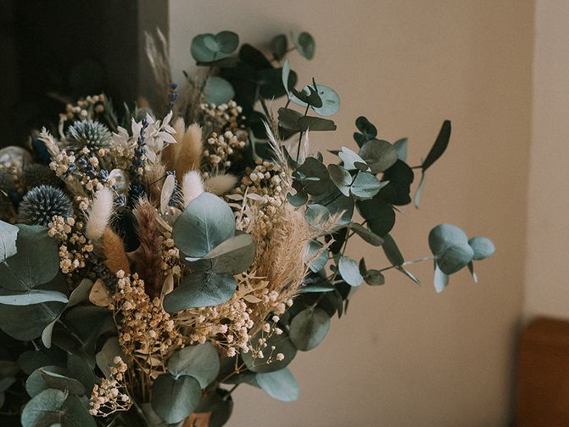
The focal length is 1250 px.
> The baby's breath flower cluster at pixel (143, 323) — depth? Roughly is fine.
I'd estimate 0.82 m.
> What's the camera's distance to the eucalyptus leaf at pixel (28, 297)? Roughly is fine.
It's about 0.81 m away.
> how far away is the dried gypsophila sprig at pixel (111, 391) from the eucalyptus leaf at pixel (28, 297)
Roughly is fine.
About 0.08 m apart.
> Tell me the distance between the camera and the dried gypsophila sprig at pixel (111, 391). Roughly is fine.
0.83 m from the camera.
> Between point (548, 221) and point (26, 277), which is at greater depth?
My answer is point (548, 221).
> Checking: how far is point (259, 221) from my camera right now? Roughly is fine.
It's roughly 0.83 m from the lens.
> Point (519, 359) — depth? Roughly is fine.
About 1.20 m from the camera.
